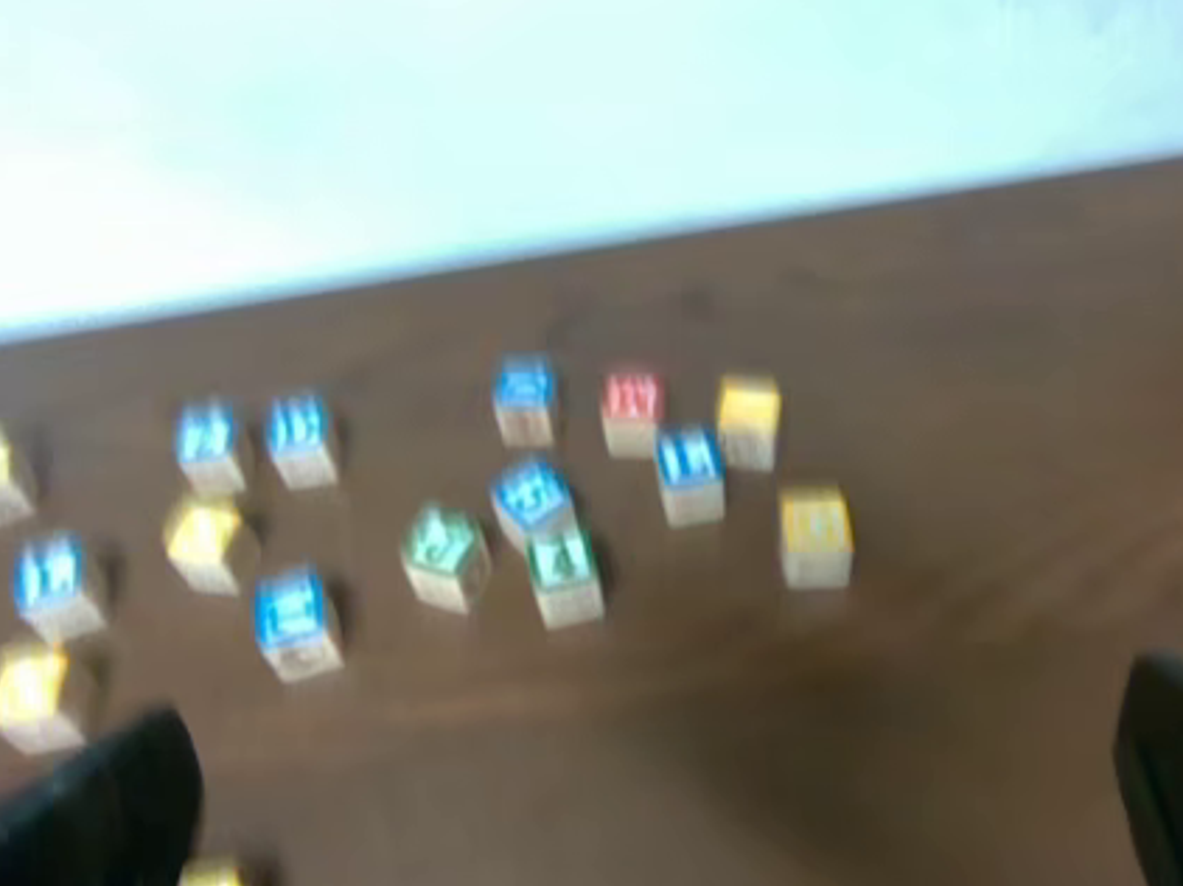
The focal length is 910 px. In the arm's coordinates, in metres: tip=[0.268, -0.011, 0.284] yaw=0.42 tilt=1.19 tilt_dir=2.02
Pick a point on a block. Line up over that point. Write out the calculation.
Block: at (295, 623)
Going straight down, the gripper lands: below the picture
Error right in the picture ≈ -0.169 m
Error up in the picture ≈ 0.177 m
Picture right, in the arm's axes = (cos(yaw), sin(yaw)) = (cos(0.42), sin(0.42)) = (0.913, 0.408)
Picture up, in the arm's axes = (-sin(yaw), cos(yaw)) = (-0.408, 0.913)
Move = error right · picture right + error up · picture up = -0.169 · (0.913, 0.408) + 0.177 · (-0.408, 0.913) = (-0.227, 0.093) m
Target = tip + move = (0.268, -0.011) + (-0.227, 0.093) = (0.041, 0.082) m
Distance to move = √((-0.227)² + 0.093²) = 0.245 m
Lined up already (within 0.02 m)? 0.245 ≥ 0.02, so no
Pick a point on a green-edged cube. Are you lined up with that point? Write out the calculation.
Green-edged cube: at (564, 570)
Going straight down, the gripper lands: below the picture
Error right in the picture ≈ -0.048 m
Error up in the picture ≈ 0.202 m
Picture right, in the arm's axes = (cos(yaw), sin(yaw)) = (cos(0.42), sin(0.42)) = (0.913, 0.408)
Picture up, in the arm's axes = (-sin(yaw), cos(yaw)) = (-0.408, 0.913)
Move = error right · picture right + error up · picture up = -0.048 · (0.913, 0.408) + 0.202 · (-0.408, 0.913) = (-0.126, 0.165) m
Target = tip + move = (0.268, -0.011) + (-0.126, 0.165) = (0.142, 0.154) m
Distance to move = √((-0.126)² + 0.165²) = 0.208 m
Lined up (within 0.02 m)? 0.208 ≥ 0.02, so no
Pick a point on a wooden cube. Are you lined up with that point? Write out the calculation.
Wooden cube: at (752, 391)
Going straight down, the gripper lands: below the picture
Error right in the picture ≈ 0.048 m
Error up in the picture ≈ 0.313 m
Picture right, in the arm's axes = (cos(yaw), sin(yaw)) = (cos(0.42), sin(0.42)) = (0.913, 0.408)
Picture up, in the arm's axes = (-sin(yaw), cos(yaw)) = (-0.408, 0.913)
Move = error right · picture right + error up · picture up = 0.048 · (0.913, 0.408) + 0.313 · (-0.408, 0.913) = (-0.084, 0.305) m
Target = tip + move = (0.268, -0.011) + (-0.084, 0.305) = (0.184, 0.294) m
Distance to move = √((-0.084)² + 0.305²) = 0.316 m
Lined up (within 0.02 m)? 0.316 ≥ 0.02, so no
